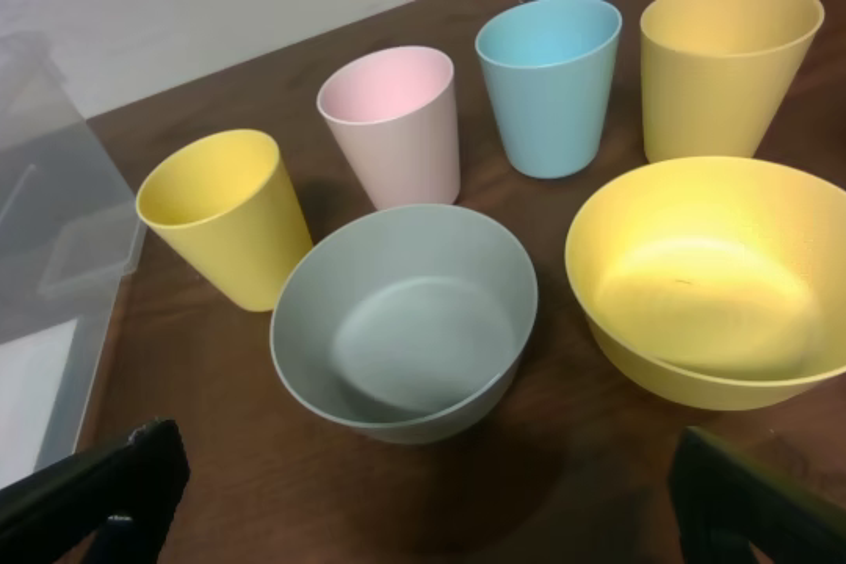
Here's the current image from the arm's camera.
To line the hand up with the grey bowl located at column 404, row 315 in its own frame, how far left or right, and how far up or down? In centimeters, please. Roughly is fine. Go 1 centimeter left and 6 centimeters down.
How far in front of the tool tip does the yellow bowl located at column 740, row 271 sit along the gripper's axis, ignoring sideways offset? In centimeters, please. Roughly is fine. About 15 centimeters along the axis.
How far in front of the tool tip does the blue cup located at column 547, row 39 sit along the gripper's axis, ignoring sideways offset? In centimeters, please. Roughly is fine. About 26 centimeters along the axis.
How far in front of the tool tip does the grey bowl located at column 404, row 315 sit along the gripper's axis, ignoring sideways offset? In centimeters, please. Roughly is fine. About 17 centimeters along the axis.
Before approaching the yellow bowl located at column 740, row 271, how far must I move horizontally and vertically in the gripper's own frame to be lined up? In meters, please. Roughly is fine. Shift 0.15 meters right and 0.03 meters down.
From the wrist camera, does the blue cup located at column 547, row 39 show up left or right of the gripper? The blue cup located at column 547, row 39? right.
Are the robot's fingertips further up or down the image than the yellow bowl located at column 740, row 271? The robot's fingertips are further down in the image.
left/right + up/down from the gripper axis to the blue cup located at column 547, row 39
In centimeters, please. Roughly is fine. The gripper should go 7 centimeters right and 8 centimeters up.
